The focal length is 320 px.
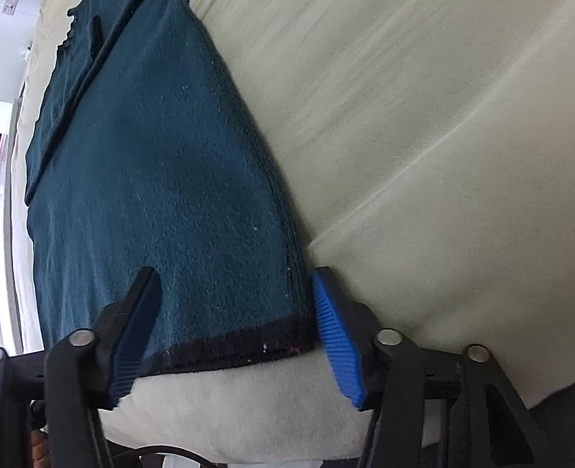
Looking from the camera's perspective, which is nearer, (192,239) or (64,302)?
(192,239)

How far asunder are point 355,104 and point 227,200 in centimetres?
7.9

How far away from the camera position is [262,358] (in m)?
0.143

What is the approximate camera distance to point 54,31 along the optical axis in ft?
1.663

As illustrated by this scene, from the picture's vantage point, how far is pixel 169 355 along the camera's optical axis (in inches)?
6.89

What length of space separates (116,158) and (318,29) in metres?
0.195

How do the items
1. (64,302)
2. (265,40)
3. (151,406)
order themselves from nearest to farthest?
(265,40)
(151,406)
(64,302)

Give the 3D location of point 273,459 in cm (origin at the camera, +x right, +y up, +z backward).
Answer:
(-0.1, -12.5, -14.4)

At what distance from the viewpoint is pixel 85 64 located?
0.965 feet

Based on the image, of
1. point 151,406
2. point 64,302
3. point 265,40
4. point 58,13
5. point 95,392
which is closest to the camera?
point 95,392

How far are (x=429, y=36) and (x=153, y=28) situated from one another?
231mm

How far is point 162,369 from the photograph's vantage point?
18.5 centimetres

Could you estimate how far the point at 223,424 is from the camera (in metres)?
0.164

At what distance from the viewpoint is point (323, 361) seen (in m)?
0.131

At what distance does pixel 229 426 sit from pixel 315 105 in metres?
0.178

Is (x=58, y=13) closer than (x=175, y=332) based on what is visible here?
No

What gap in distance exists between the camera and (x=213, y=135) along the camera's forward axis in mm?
167

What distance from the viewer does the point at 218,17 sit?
171mm

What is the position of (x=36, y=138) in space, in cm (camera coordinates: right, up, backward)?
(-47.5, 17.0, -44.8)

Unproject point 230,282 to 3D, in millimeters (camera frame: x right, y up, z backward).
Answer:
(-28, -24, -156)

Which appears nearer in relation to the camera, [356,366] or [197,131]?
[356,366]

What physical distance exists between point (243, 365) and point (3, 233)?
1.653m

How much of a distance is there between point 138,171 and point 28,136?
58.8cm
